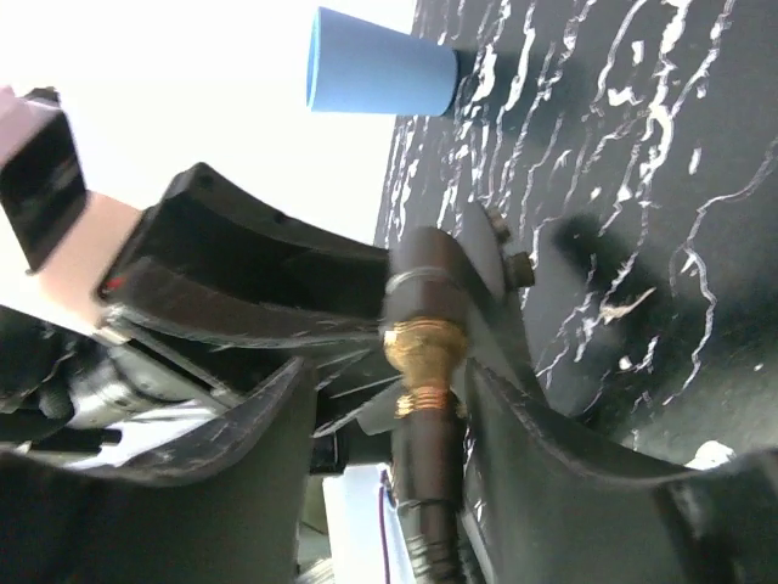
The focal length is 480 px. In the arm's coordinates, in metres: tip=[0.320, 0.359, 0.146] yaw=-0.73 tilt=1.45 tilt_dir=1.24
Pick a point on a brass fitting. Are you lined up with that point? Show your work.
Brass fitting: at (426, 349)
Spot straight below the gripper: (395, 359)
Error right in the image ~ 0.009 m
Error up in the image ~ 0.002 m
Image right, in the arm's axes = (cos(yaw), sin(yaw)) = (cos(-0.73), sin(-0.73)) = (0.745, -0.667)
Image up, in the arm's axes = (-sin(yaw), cos(yaw)) = (0.667, 0.745)
Move = error right * image right + error up * image up = 0.009 * (0.745, -0.667) + 0.002 * (0.667, 0.745) = (0.008, -0.005) m
Target = tip + move = (0.320, 0.359) + (0.008, -0.005) = (0.328, 0.354) m
Distance to move = sqrt(0.008**2 + (-0.005)**2) = 0.009 m
Lined up (within 0.02 m)? 0.009 < 0.02, so yes
